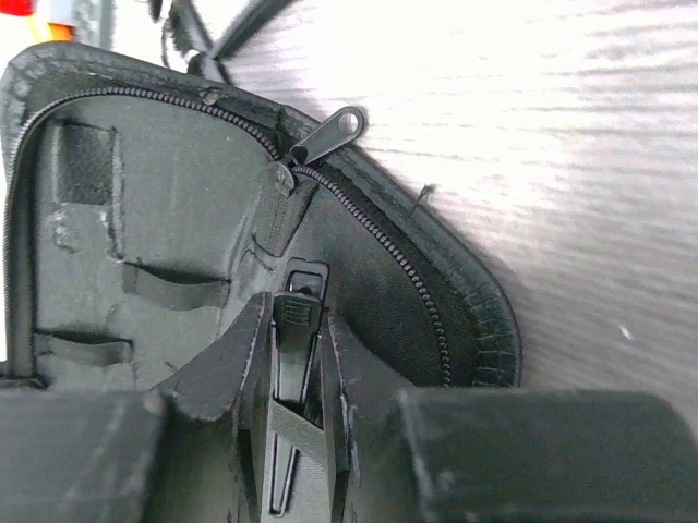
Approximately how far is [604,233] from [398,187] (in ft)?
0.17

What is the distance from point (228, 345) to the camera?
0.10 m

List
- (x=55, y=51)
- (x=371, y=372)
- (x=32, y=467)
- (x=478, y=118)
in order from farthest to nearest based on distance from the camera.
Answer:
(x=55, y=51) > (x=478, y=118) > (x=371, y=372) > (x=32, y=467)

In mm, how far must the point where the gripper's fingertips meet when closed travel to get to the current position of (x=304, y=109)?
70

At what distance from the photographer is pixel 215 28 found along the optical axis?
0.20m

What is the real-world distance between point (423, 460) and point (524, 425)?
1.2cm

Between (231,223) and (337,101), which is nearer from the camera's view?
(337,101)

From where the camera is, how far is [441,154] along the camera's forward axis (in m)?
0.12

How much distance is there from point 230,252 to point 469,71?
0.347ft

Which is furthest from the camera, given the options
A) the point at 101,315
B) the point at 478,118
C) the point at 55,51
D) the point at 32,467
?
the point at 101,315

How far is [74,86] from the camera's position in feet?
0.48

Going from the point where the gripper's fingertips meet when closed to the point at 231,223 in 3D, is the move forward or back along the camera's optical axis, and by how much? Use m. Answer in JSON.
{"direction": "forward", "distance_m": 0.023}

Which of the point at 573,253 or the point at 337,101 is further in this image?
the point at 337,101

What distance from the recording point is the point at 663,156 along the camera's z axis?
90 mm

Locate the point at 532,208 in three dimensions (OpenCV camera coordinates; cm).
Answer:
(4.1, -1.2, 10.8)

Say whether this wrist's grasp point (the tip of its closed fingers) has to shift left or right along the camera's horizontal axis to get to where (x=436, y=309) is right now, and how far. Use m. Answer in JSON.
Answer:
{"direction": "right", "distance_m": 0.037}

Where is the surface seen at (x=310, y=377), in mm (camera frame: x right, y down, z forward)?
(-12, 36, 145)

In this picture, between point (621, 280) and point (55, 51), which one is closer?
point (621, 280)

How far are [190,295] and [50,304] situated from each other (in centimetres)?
6.3

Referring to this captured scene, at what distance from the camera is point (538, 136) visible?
0.10 m

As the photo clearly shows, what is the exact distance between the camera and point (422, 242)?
12.4 cm

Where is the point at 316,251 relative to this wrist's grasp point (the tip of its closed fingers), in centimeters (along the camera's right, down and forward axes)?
(0.5, -2.1, 0.0)

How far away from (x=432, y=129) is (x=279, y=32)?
7.7cm

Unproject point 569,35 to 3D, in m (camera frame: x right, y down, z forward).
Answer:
(0.044, -0.045, 0.098)

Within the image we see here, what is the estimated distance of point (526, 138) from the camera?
10.7 centimetres

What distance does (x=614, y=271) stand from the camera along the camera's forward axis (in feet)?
0.32

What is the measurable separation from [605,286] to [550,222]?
0.02 m
